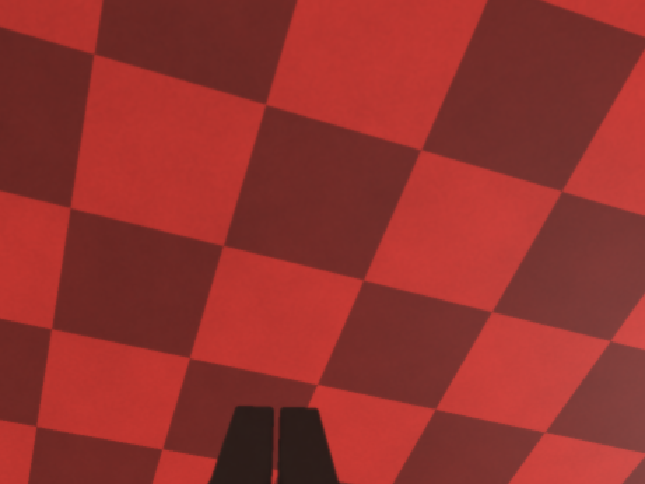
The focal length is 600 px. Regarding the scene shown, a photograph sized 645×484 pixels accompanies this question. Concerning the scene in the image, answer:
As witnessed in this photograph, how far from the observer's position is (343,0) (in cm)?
9.3

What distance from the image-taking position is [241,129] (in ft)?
0.334

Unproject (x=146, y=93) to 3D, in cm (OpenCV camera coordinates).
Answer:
(-2.9, -2.5, 9.7)

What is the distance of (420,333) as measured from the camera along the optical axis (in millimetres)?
128

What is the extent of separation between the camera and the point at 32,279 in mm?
113

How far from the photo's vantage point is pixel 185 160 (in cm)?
10.4

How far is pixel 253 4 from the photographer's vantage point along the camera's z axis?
0.092 metres

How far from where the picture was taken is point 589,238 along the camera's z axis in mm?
119

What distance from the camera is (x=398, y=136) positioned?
105mm

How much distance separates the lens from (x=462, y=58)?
0.099m
